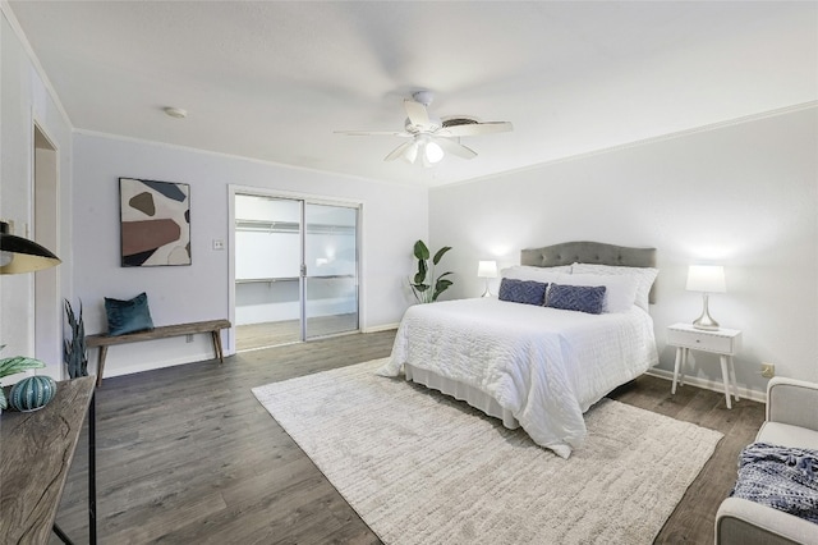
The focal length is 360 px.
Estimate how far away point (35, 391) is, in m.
1.26
